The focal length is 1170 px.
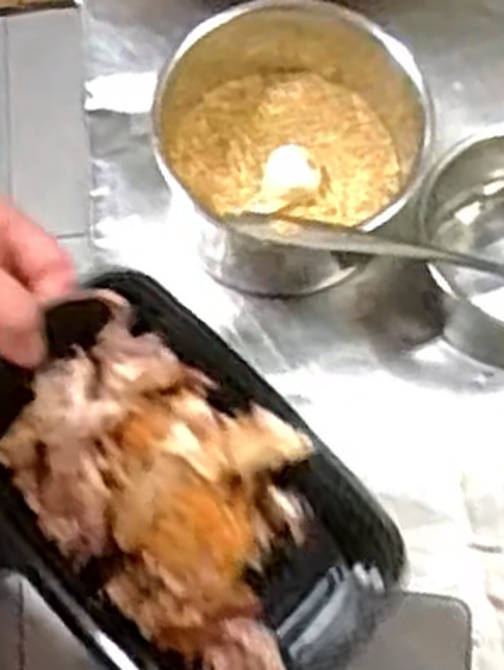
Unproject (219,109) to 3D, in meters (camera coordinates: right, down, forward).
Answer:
(-0.020, -0.140, 0.724)

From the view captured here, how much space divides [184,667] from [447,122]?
0.39 meters

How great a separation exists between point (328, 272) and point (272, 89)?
124 millimetres

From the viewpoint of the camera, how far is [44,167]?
67.89 inches

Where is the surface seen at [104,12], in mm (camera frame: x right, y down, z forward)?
(-102, -223, 794)

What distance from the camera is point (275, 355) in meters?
0.71

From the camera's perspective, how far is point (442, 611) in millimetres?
627

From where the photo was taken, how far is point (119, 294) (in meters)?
0.57

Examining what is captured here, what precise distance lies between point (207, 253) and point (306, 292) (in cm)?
6.4

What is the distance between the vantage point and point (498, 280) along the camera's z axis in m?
0.71

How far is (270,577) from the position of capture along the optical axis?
584 millimetres

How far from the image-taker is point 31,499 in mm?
557

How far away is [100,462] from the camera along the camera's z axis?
0.56 m

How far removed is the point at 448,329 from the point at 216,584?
0.793 feet

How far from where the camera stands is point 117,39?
764 mm

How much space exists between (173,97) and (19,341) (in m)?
0.23

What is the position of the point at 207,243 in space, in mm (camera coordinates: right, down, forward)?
(-27, -56, 717)

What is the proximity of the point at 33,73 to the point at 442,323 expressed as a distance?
3.666 feet
